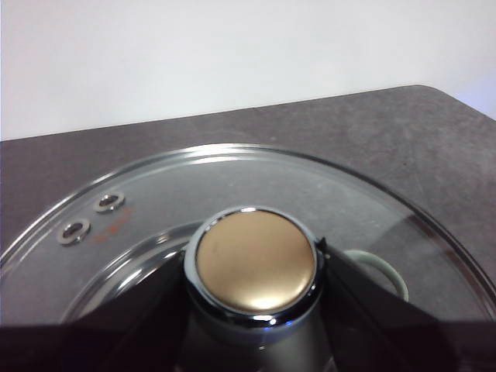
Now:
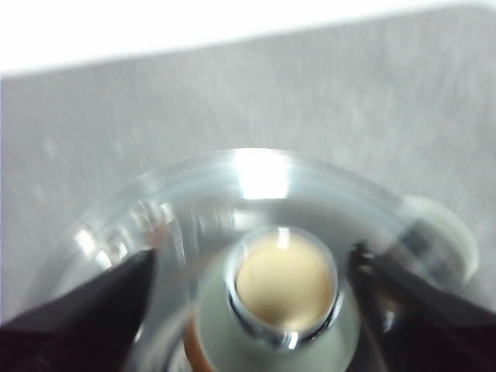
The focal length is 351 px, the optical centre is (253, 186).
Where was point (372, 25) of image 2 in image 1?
[336, 99]
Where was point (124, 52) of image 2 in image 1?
[120, 118]
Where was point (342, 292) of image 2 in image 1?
moved
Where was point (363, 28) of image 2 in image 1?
[329, 102]
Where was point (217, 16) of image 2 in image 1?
[203, 90]
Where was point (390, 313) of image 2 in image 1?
on the gripper
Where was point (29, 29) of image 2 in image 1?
[37, 97]
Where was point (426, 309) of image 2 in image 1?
on the gripper
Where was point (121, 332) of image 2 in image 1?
on the gripper
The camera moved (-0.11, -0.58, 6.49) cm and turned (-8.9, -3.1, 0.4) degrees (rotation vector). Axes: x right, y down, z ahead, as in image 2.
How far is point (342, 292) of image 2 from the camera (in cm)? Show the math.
Match in image 1: it moved, so can't triangulate
Depth by eye ~ 14.7 cm
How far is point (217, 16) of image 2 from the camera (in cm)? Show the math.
Match in image 1: (203, 90)
Lens distortion: small
With the camera's turn undone = (203, 90) rotated by (8.9, 3.1, -0.4) degrees = (219, 29)
Disparity in y = 29 - 16 = 13 px
Pixels from centre = 29 - 186 = -157 px
Depth = (focal length * move down - pixels from centre * move ahead) / disparity = (351 * (-0.58) - (-157) * 6.49) / 13 = (-203.58 - (-1018.93)) / 13 = 815.35 / 13 = 62.7 cm
